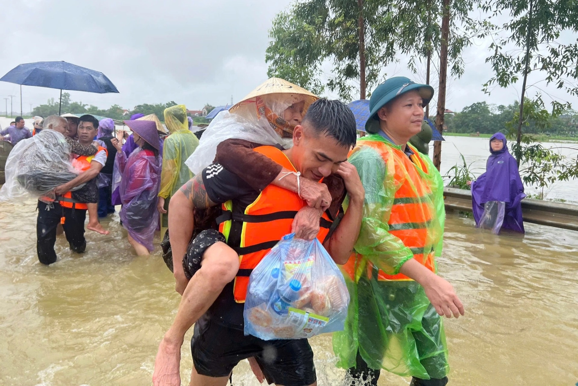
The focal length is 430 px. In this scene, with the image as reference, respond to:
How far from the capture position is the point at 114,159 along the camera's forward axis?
6.10 m

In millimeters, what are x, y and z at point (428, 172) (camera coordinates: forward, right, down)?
(2230, 727, -106)

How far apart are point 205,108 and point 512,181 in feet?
42.0

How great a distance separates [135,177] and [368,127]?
3.63 m

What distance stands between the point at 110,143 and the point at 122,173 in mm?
808

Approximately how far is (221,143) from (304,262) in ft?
1.80

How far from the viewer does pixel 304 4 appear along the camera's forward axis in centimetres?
1113

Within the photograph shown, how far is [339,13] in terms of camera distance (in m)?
10.1

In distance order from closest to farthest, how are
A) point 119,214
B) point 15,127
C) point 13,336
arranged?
1. point 13,336
2. point 119,214
3. point 15,127

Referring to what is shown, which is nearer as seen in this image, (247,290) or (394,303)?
(247,290)

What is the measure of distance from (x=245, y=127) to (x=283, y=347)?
93 cm

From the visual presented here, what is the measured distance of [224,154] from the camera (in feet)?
5.23

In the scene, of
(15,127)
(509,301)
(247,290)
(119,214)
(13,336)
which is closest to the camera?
(247,290)

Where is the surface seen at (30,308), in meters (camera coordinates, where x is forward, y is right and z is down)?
(3.91, -2.37, 1.06)

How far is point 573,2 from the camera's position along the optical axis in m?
6.84

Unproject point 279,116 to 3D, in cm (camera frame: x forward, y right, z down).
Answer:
(189, -4, -34)

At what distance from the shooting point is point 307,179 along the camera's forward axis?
5.27 feet

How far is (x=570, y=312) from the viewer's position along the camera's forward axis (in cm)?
403

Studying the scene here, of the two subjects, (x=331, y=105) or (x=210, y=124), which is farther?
(x=210, y=124)

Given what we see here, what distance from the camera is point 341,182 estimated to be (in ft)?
5.78

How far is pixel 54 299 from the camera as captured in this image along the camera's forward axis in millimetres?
4137

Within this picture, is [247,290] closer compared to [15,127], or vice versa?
[247,290]

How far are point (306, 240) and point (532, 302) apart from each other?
371 cm
